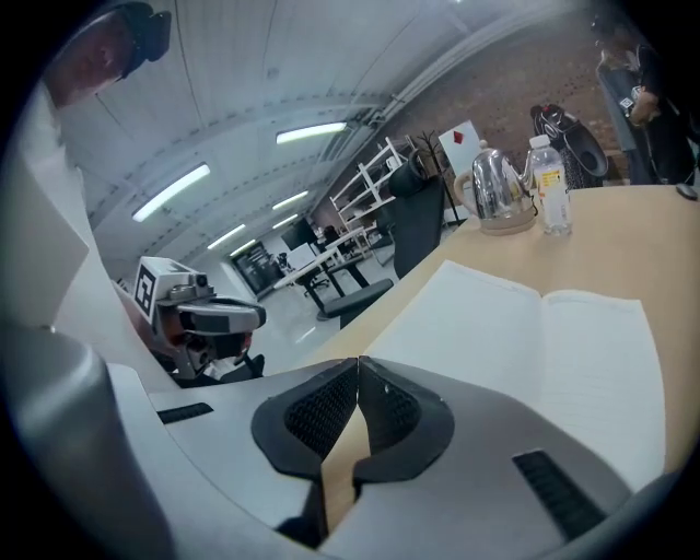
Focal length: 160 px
Tell me how far into the scene point (370, 189) sits, measured from the camera. In cm, please. Answer in a sentence.
It's about 327.9cm away.
Tell me the distance from the camera to the metal kettle at pixel (494, 193). In cm, please. Tell me briefly.
Estimated at 31.2cm.
What is the distance between the camera and point (371, 370) in cm? Tell me briefly.
About 9.2cm.
